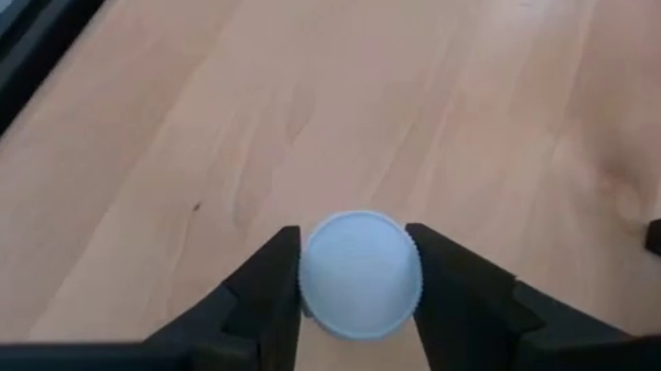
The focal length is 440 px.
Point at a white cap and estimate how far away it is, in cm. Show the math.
Position in the image: (357, 273)
Opposite edges: (360, 211), (360, 340)
Apparent span = 340 − 211 = 129 px
Actual span ≈ 2.6 cm
Depth = focal length × actual span ÷ apparent span = 440 × 2.6 ÷ 129 = 8.9 cm
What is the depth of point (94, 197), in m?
0.158
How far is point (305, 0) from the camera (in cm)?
18.9
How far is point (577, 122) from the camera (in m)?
0.183
